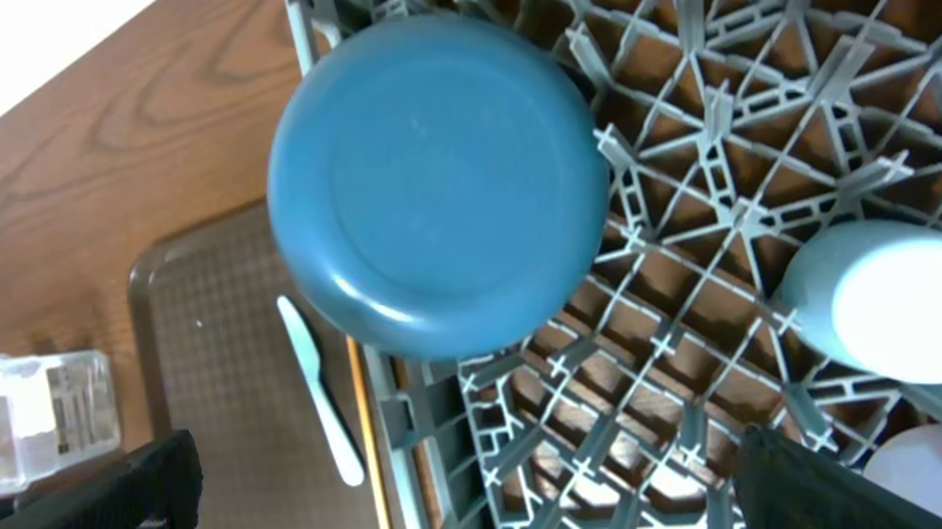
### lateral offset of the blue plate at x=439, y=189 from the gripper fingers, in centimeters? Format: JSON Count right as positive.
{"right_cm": -1.8}

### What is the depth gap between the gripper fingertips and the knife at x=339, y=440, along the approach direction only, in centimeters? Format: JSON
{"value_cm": 26.8}

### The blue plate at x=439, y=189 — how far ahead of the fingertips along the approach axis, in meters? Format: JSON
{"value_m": 0.184}

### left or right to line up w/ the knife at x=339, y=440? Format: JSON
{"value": "left"}

